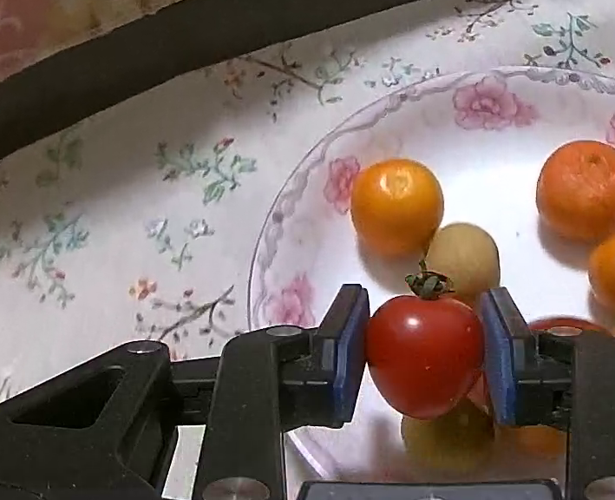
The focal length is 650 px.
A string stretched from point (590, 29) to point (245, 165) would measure 170 millimeters.
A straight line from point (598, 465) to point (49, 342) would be 222 millimeters long.
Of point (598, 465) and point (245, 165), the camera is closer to point (598, 465).
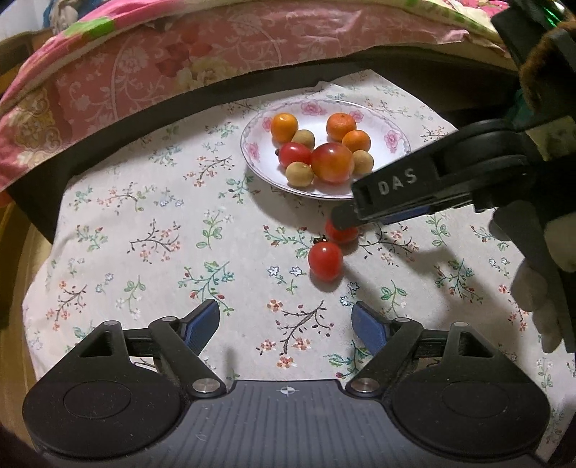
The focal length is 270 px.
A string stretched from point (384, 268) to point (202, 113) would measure 319 millimeters.
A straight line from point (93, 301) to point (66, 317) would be 37 millimeters long.
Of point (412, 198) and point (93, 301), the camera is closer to point (412, 198).
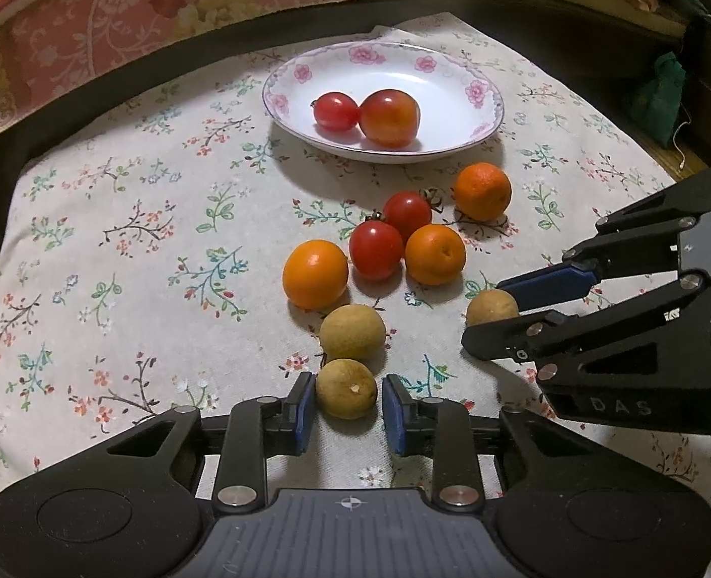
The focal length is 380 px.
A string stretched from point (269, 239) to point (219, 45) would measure 259 millimeters.
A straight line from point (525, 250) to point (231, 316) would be 174 millimeters long.
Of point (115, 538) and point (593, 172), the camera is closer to point (115, 538).
